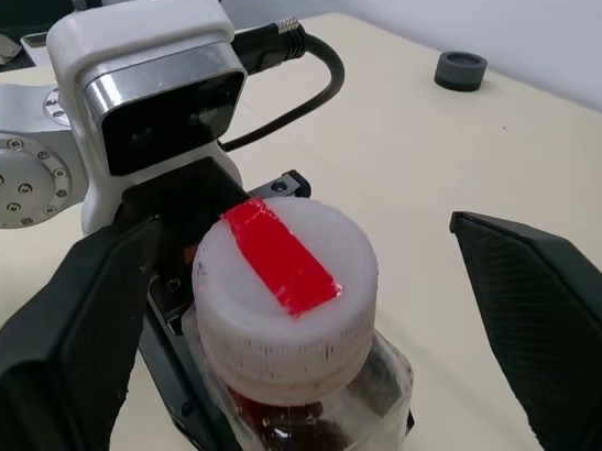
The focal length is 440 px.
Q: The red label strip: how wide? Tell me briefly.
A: 1.2 cm, roughly.
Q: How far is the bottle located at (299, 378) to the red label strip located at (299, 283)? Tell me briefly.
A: About 1.9 cm, straight-line.
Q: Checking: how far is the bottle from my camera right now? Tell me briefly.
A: I'd estimate 8.9 cm.
